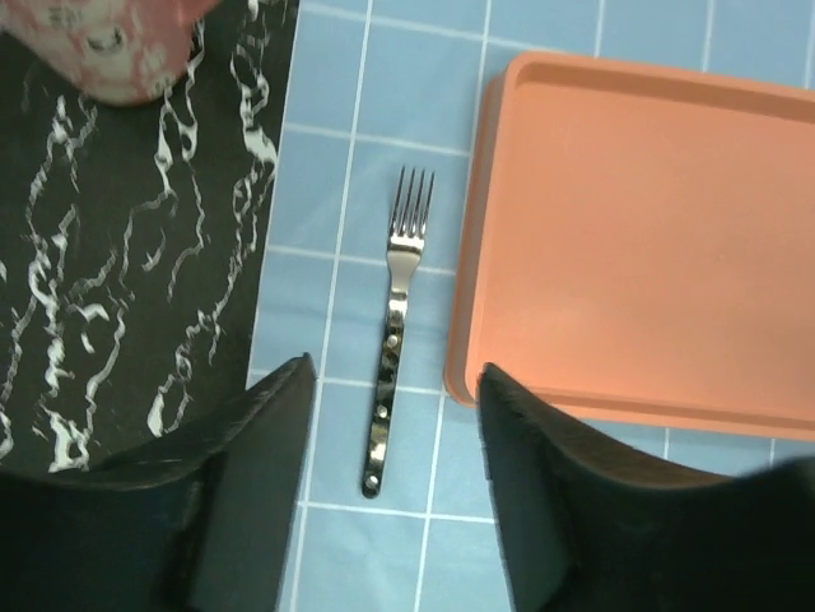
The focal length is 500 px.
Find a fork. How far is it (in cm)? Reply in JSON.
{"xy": [411, 204], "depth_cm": 33.5}
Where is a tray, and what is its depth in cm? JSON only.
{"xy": [634, 281], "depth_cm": 33.7}
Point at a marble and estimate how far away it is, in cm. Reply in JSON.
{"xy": [134, 209], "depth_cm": 32.0}
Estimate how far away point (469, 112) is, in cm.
34.1
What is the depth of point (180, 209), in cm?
32.3
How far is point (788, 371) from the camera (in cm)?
34.5
